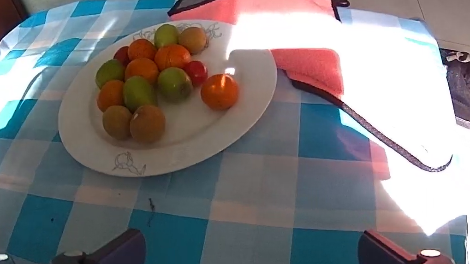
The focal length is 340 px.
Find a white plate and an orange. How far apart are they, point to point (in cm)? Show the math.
White plate: pixel (198, 132), depth ≈ 26.8 cm
Orange: pixel (218, 93), depth ≈ 26.7 cm
Difference in the image plane ≈ 3.5 cm
Depth difference = 26.8 - 26.7 = 0.1 cm
Straight-line distance = sqrt(difference in the image plane^2 + depth difference^2) = sqrt(3.5^2 + 0.1^2) = 3.5 cm
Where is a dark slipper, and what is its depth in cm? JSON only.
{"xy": [469, 114], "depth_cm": 63.3}
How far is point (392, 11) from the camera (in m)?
0.952
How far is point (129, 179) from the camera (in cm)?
25.3
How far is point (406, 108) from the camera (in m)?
0.257
